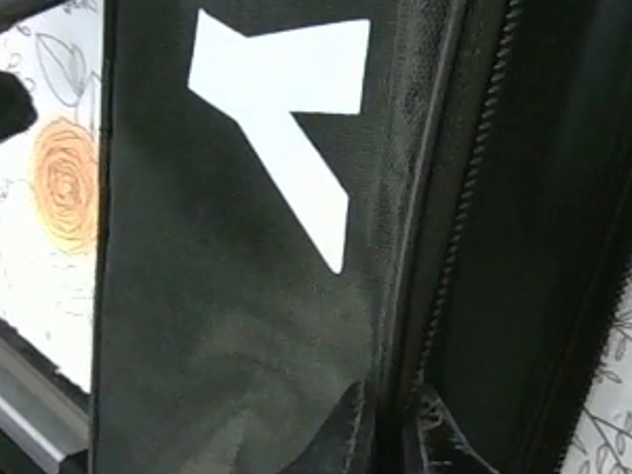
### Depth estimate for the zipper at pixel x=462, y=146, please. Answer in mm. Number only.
125

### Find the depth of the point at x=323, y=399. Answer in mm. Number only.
161

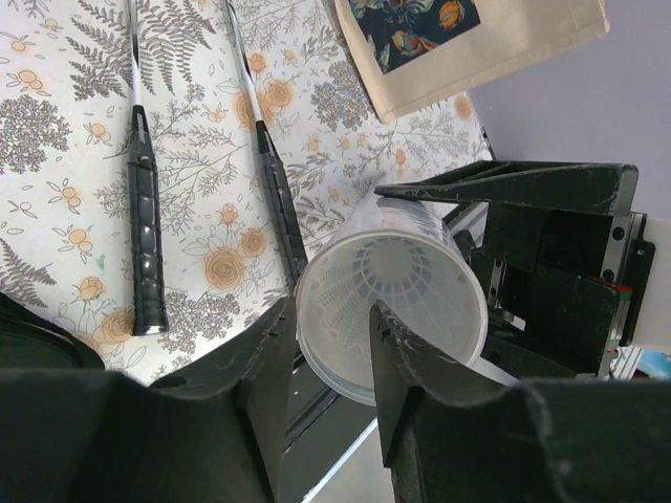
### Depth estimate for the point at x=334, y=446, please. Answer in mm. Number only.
461

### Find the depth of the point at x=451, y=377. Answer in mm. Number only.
78

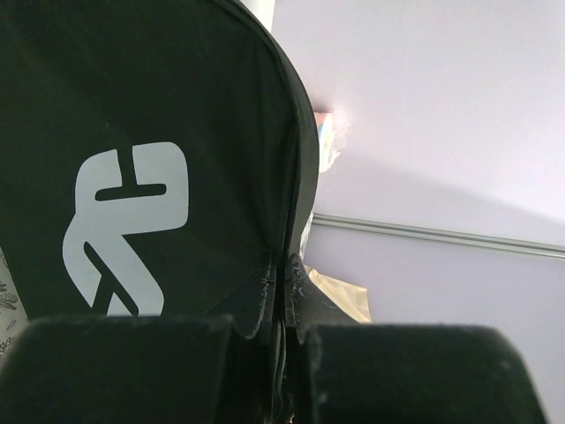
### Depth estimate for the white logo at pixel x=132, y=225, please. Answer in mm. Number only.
185

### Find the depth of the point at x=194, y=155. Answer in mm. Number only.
166

